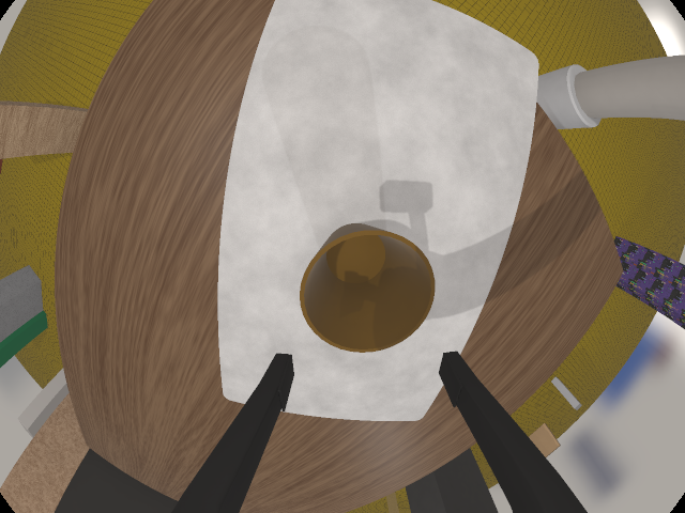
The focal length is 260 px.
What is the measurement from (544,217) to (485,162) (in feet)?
0.383

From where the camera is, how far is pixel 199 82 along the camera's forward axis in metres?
0.192

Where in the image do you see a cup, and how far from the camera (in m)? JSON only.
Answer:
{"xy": [366, 289], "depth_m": 0.250}

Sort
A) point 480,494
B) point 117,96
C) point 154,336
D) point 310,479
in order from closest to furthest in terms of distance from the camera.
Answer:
point 117,96 → point 154,336 → point 310,479 → point 480,494

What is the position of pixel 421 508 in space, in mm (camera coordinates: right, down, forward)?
(460, 1473, 950)

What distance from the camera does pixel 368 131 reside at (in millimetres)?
220

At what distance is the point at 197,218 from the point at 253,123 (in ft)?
0.364

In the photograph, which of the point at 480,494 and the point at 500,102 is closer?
the point at 500,102

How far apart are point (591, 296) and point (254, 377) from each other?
0.564 meters

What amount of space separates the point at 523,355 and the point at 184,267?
0.497 meters

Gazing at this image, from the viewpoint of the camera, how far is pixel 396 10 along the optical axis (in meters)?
0.176

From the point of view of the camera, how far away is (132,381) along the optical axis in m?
0.310

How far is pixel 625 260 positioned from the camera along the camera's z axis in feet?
3.469

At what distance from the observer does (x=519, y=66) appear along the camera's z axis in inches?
7.64

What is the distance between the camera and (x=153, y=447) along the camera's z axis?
38.6cm

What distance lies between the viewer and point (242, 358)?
0.292 meters

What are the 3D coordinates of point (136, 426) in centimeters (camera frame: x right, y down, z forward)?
(-46.4, 38.4, 36.0)

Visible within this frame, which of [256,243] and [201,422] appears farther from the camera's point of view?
[201,422]
